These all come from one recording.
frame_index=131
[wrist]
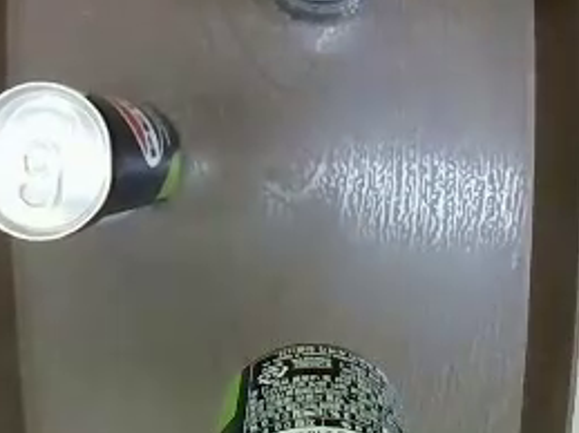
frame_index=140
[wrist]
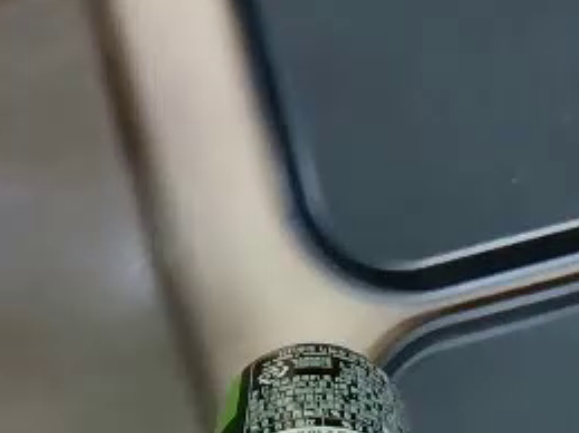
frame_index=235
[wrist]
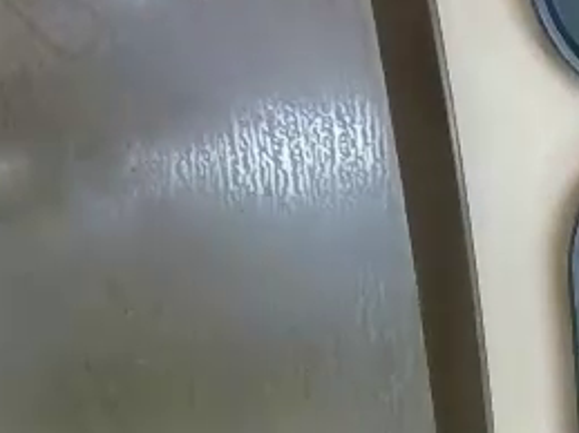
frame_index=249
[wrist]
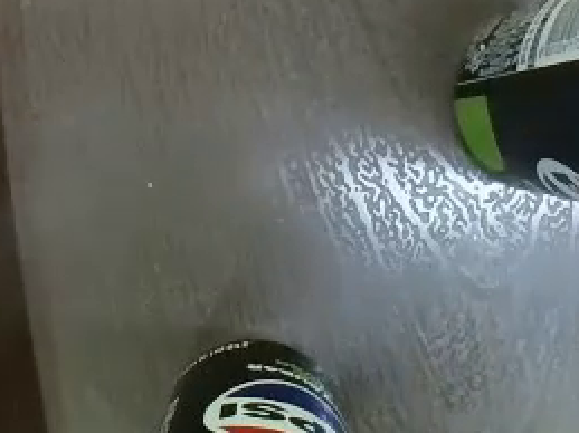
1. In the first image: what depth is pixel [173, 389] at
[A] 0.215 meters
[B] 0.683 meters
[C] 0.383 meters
[C] 0.383 meters
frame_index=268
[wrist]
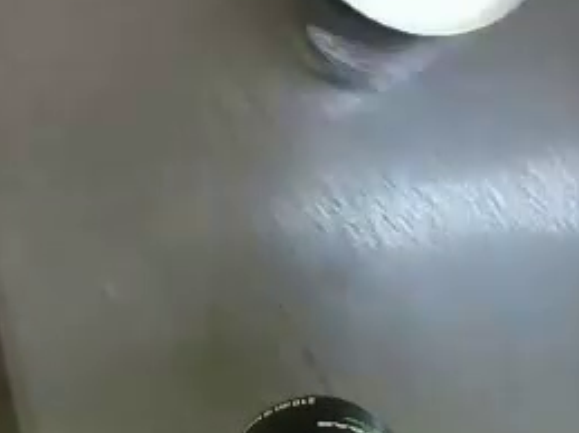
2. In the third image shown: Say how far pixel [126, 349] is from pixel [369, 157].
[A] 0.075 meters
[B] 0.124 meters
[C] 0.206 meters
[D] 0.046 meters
[B] 0.124 meters
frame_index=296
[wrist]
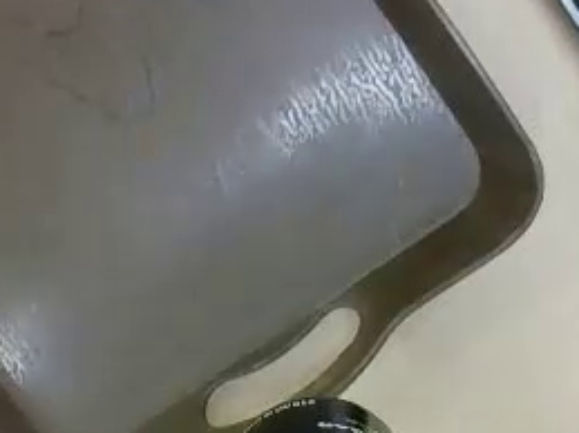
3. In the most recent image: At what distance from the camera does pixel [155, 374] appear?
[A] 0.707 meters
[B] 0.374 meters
[B] 0.374 meters
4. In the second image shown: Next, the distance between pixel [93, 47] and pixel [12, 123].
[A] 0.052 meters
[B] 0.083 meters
[A] 0.052 meters
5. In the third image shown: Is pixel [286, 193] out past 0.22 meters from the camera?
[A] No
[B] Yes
[B] Yes
